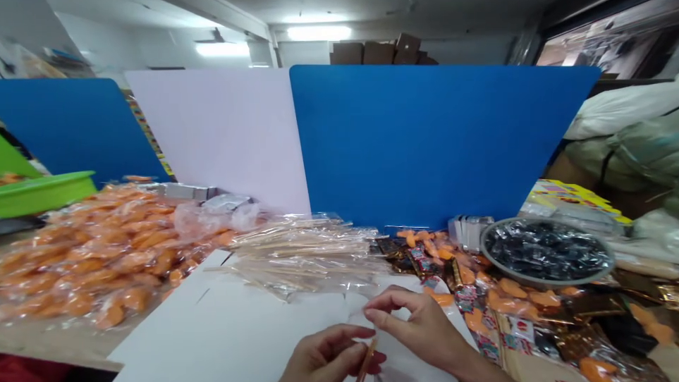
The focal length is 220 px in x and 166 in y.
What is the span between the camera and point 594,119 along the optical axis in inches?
37.46

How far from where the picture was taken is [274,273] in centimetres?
51.7

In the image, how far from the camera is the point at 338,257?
1.806 ft

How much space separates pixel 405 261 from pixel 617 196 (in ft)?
4.816

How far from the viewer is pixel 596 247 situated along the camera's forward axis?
416mm

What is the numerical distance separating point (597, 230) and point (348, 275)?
83.1cm

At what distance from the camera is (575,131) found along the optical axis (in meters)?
1.066

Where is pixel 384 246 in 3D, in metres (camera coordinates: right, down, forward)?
(0.134, 0.217, 0.635)

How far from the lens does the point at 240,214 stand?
649 millimetres

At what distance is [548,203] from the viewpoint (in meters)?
0.820

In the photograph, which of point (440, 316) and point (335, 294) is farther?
point (335, 294)

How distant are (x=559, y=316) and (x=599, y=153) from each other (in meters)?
1.186

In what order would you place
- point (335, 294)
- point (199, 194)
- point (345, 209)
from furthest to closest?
1. point (199, 194)
2. point (345, 209)
3. point (335, 294)

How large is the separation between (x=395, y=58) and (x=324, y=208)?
3.870 meters

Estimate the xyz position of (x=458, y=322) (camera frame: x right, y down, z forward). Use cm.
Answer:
(23.6, 34.7, 39.9)

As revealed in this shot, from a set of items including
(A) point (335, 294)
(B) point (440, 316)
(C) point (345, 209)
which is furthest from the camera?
(C) point (345, 209)

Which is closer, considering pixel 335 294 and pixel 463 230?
pixel 335 294

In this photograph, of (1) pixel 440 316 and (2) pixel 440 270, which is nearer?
(1) pixel 440 316

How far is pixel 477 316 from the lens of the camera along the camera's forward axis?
426mm

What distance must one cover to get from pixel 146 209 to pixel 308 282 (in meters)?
0.566

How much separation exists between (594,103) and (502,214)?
1.121 metres

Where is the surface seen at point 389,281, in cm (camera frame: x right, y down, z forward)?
(11.8, 28.1, 49.9)

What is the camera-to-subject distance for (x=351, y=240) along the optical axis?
59.6 cm
